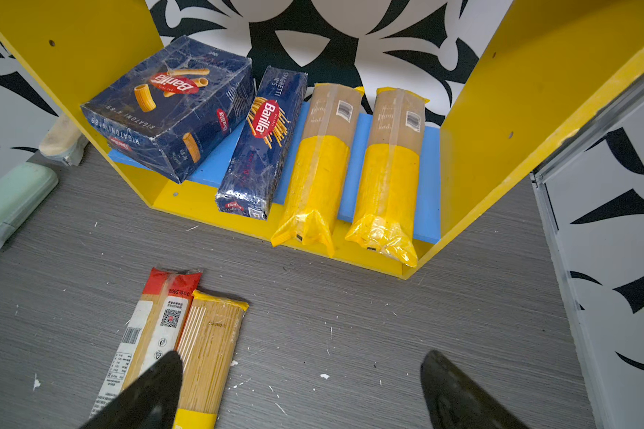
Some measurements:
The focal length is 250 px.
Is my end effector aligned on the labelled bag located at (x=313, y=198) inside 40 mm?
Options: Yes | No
Yes
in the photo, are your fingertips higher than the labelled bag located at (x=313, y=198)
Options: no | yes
no
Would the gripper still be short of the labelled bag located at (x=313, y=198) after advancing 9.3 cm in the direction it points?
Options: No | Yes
Yes
